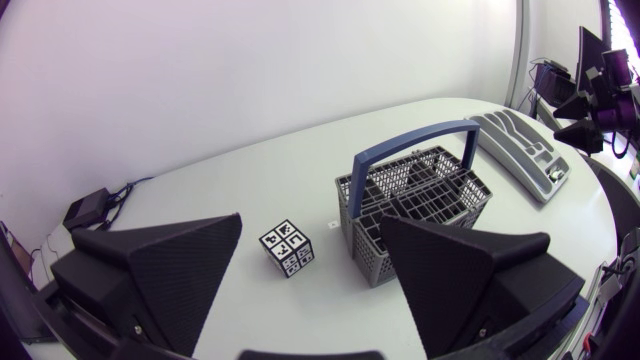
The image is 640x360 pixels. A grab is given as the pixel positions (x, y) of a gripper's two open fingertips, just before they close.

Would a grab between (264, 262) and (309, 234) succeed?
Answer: Yes

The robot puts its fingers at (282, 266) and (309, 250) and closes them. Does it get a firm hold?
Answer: No

